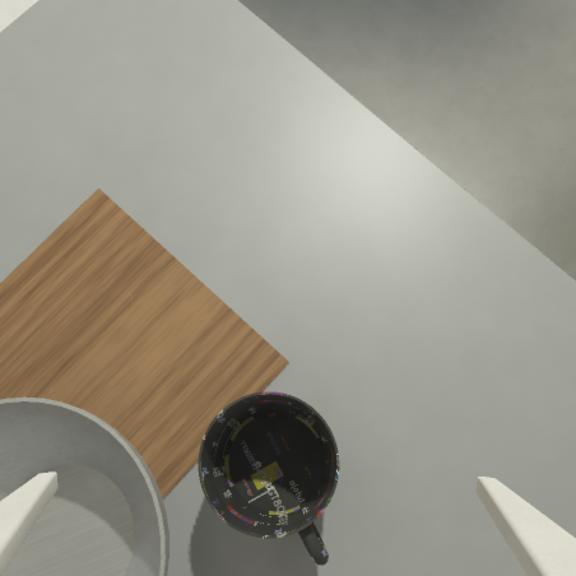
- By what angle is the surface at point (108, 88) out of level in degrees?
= 0
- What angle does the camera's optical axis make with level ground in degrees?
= 75
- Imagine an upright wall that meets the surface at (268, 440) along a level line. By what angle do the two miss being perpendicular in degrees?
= 0
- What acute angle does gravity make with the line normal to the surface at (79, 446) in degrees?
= 52
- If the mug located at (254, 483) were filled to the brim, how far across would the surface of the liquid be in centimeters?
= 9.2
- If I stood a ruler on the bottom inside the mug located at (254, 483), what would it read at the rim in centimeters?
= 8.3
